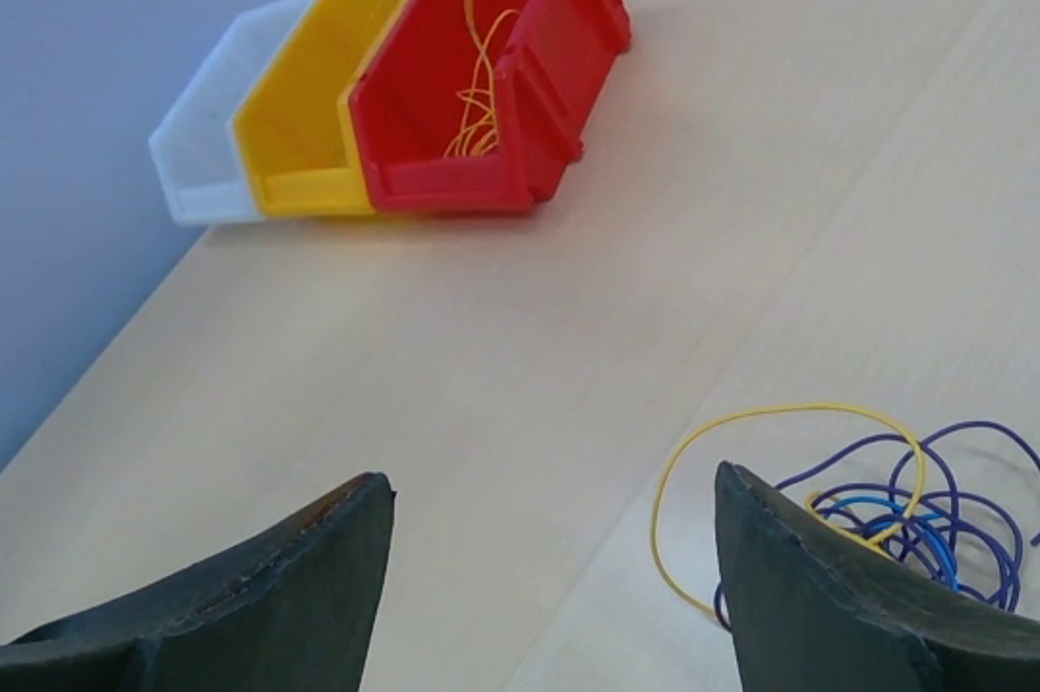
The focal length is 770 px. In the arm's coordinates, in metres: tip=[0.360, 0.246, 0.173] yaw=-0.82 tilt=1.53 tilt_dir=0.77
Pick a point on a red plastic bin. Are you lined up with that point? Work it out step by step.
Red plastic bin: at (559, 16)
Where the gripper would land if it went straight down: (765, 683)
Gap right in the picture ≈ -0.039 m
Gap up in the picture ≈ 0.343 m
Picture right, in the arm's axes = (cos(yaw), sin(yaw)) = (cos(-0.82), sin(-0.82)) = (0.682, -0.731)
Picture up, in the arm's axes = (-sin(yaw), cos(yaw)) = (0.731, 0.682)
Move = gap right × picture right + gap up × picture up = -0.039 × (0.682, -0.731) + 0.343 × (0.731, 0.682) = (0.224, 0.262) m
New position = tip + move = (0.360, 0.246) + (0.224, 0.262) = (0.584, 0.508) m
Length of the move = √(0.224² + 0.262²) = 0.345 m
Lined up (within 0.02 m)? 0.345 ≥ 0.02, so no
